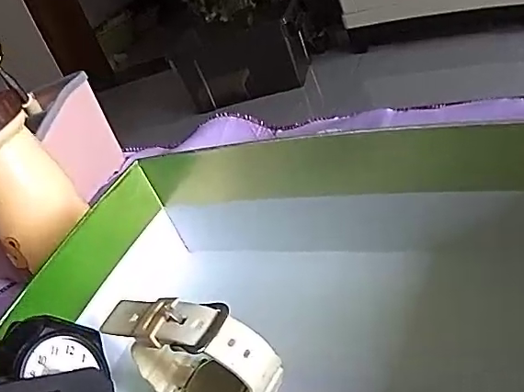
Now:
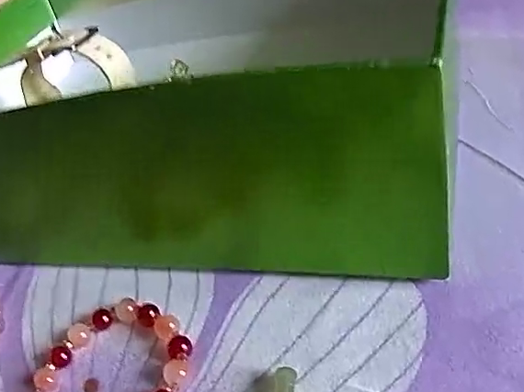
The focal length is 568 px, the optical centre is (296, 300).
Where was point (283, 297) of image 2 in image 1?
out of view
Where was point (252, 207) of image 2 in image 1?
out of view
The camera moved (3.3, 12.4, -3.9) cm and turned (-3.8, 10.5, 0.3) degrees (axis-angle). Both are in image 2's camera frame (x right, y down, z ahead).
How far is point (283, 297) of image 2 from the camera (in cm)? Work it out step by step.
In image 1: out of view, so can't triangulate
Estimated depth ≈ 18.2 cm
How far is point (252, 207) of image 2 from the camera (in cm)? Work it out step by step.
In image 1: out of view, so can't triangulate
Estimated depth ≈ 16.6 cm
